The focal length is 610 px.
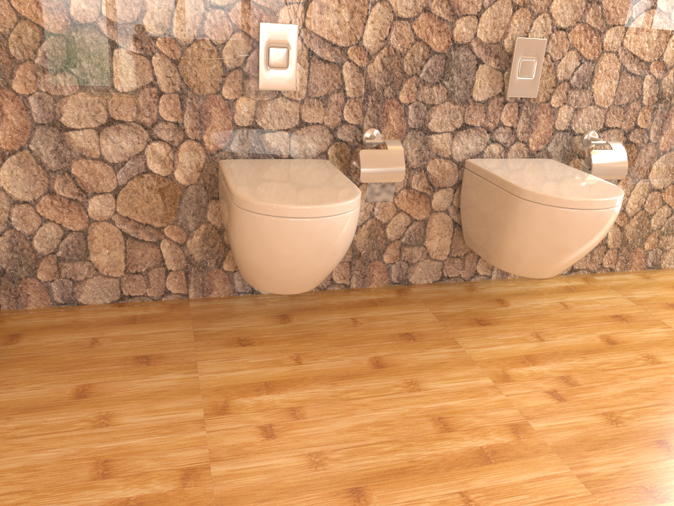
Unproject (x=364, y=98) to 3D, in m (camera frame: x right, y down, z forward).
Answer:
(0.09, -0.51, 2.04)

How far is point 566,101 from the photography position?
2.26m

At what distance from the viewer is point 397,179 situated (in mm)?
2021

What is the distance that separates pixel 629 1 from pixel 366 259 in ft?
4.27

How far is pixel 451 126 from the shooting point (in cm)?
217

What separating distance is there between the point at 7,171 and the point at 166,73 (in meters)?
0.55

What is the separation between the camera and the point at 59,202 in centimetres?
191

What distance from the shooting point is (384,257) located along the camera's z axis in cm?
230

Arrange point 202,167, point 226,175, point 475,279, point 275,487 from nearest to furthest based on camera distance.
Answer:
point 275,487 → point 226,175 → point 202,167 → point 475,279

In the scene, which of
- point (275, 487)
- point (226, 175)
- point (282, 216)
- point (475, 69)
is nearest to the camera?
point (275, 487)

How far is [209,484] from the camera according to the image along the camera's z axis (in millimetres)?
1355

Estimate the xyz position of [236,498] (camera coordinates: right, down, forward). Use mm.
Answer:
(-215, 528, 1322)

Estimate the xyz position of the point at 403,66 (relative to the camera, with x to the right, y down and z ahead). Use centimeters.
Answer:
(22, -62, 204)

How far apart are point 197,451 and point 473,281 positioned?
54.0 inches

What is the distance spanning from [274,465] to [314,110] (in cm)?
113

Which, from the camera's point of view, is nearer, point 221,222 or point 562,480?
point 562,480

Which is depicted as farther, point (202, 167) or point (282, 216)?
point (202, 167)

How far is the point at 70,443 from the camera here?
1.45 meters

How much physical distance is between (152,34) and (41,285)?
0.87m

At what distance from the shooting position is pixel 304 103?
2.00 meters

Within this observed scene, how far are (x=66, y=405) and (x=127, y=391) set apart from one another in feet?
0.49

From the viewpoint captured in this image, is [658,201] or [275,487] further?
[658,201]

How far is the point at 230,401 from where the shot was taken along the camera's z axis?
1639 millimetres
